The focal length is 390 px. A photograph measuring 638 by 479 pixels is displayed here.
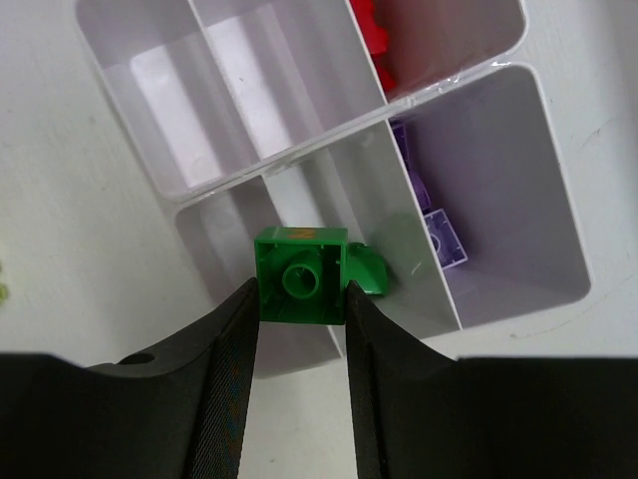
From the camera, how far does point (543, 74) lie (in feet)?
0.903

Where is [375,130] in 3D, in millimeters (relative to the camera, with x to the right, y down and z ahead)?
(23, -47, 158)

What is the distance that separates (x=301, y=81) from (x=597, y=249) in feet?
0.854

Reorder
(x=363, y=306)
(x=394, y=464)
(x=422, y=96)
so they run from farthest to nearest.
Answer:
(x=422, y=96) → (x=363, y=306) → (x=394, y=464)

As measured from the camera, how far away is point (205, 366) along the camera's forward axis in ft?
0.248

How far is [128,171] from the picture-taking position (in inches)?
9.41

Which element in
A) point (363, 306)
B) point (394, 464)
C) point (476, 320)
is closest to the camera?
point (394, 464)

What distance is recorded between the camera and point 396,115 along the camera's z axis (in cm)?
14.6

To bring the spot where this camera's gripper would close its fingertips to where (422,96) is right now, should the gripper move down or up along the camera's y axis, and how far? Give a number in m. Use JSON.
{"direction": "up", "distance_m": 0.071}

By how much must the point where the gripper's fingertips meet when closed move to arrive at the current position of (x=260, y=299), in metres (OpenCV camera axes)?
(-0.015, 0.003, -0.010)

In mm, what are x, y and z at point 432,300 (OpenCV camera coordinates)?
(50, 25, 173)

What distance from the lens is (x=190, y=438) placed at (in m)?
0.067

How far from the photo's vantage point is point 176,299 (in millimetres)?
255

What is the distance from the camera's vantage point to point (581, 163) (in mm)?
291

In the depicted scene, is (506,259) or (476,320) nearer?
(476,320)

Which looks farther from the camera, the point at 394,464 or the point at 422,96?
the point at 422,96

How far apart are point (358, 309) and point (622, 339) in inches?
12.77

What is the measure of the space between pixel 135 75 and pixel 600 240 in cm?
35.2

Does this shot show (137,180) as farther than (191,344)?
Yes

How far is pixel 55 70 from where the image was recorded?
0.224m

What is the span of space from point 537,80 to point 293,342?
0.154 metres

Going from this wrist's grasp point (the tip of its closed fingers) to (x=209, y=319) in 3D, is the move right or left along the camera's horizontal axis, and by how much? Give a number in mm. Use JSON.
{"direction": "left", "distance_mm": 22}

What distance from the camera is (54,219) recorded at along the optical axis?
236mm

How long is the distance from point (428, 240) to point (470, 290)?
0.053m

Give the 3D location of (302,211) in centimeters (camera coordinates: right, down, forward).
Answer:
(-1.1, -2.3, 25.7)

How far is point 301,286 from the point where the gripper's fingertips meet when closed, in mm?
7

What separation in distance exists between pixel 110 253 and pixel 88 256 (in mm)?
13
